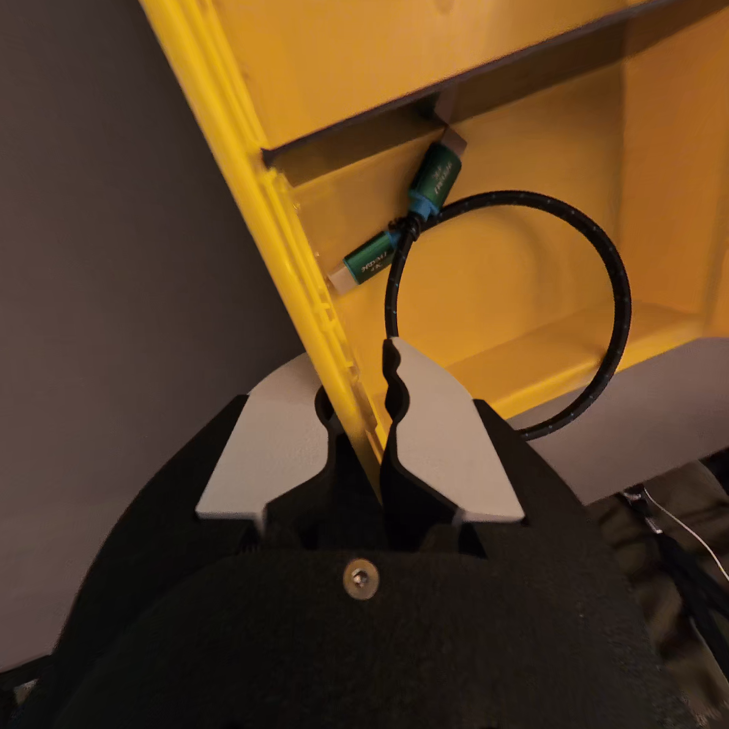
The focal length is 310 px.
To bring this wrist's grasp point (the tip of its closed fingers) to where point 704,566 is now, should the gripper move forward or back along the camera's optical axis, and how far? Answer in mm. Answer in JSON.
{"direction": "forward", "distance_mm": 147}

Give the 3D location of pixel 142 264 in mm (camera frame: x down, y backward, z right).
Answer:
(-50, -153, -111)

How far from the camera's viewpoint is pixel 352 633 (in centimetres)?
4.4

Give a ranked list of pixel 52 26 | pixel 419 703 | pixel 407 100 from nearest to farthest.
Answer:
pixel 419 703
pixel 407 100
pixel 52 26

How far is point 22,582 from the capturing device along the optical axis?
21.2cm

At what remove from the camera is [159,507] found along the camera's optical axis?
63mm

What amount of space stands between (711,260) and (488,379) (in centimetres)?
12.9

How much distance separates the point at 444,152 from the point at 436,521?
0.521ft

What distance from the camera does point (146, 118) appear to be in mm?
132

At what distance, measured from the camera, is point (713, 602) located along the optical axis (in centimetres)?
26.7

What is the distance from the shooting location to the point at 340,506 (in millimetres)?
223

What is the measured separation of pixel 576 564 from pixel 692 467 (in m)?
0.467

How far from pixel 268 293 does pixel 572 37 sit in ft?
0.508

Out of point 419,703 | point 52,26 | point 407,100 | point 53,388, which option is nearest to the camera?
point 419,703

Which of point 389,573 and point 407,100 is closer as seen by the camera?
point 389,573

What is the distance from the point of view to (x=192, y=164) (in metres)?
0.141

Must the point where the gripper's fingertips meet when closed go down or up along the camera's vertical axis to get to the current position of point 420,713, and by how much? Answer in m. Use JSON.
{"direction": "down", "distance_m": 0.051}

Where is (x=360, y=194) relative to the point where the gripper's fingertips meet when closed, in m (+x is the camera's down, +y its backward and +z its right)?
(-0.079, -0.013, -0.001)

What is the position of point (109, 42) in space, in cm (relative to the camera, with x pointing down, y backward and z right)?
(-12.8, -12.1, -10.1)

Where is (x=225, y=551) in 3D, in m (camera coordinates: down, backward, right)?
(0.034, -0.056, -0.025)

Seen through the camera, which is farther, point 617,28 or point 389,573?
point 617,28

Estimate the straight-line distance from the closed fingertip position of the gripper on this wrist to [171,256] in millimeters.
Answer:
107

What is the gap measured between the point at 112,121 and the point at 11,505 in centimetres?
22.8

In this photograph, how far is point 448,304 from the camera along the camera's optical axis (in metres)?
0.192

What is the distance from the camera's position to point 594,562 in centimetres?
5.6

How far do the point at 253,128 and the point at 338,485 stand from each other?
0.203 meters

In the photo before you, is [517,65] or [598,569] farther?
[517,65]
